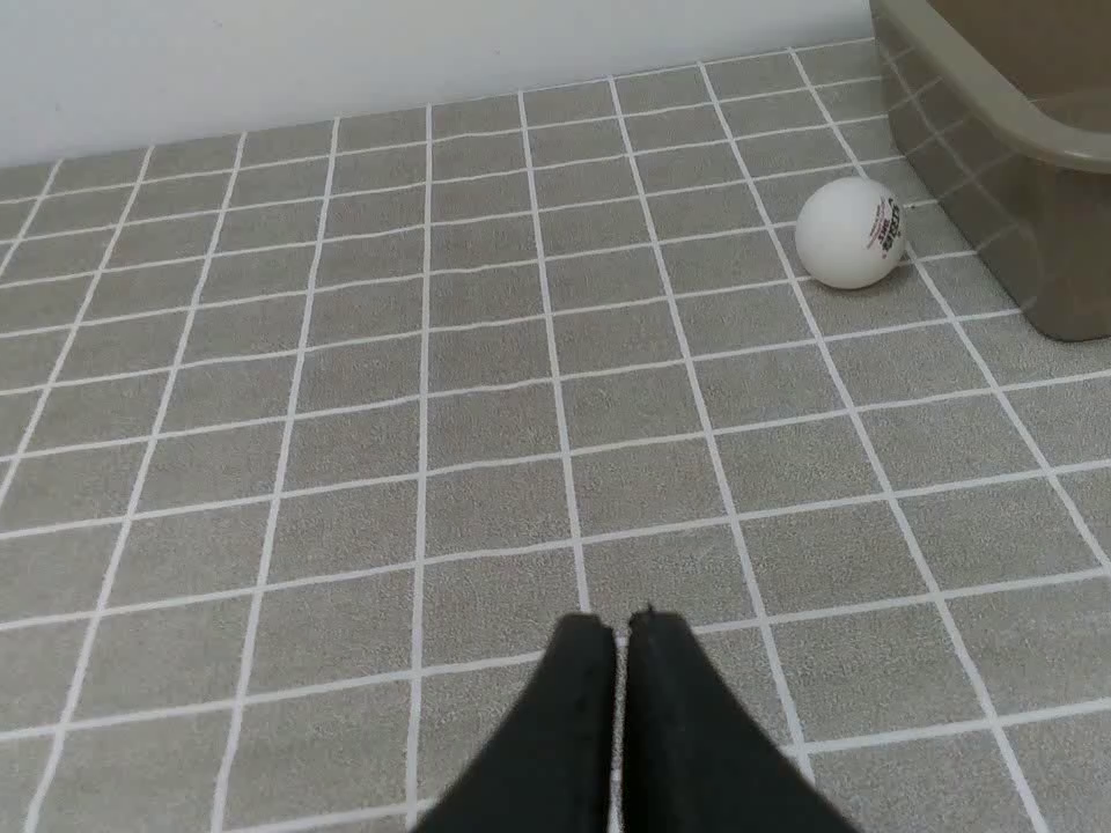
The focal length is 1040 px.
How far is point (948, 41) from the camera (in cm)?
32.6
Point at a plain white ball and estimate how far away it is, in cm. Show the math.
Position in the image: (852, 227)
Edges: (850, 177), (850, 288)
Size in pixels = 288 − 177 = 111 px
Physical size ≈ 4.0 cm
Depth = focal length × physical size ÷ size in pixels = 1040 × 4.0 ÷ 111 = 37.5 cm
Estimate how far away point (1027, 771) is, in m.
0.245
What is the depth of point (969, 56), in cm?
31.9
